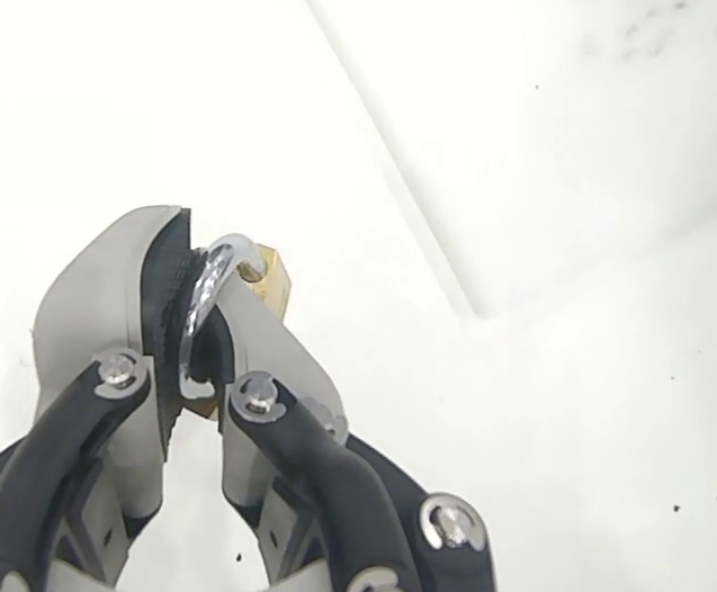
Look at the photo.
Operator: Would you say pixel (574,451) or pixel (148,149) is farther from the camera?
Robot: pixel (574,451)
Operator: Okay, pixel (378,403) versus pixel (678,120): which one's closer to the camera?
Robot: pixel (378,403)
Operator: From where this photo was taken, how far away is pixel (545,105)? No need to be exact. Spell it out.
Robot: two hundred twenty-seven millimetres
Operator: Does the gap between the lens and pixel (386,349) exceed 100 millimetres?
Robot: yes
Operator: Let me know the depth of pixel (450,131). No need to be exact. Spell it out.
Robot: two hundred thirteen millimetres
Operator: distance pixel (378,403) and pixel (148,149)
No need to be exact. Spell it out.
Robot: one hundred twenty millimetres
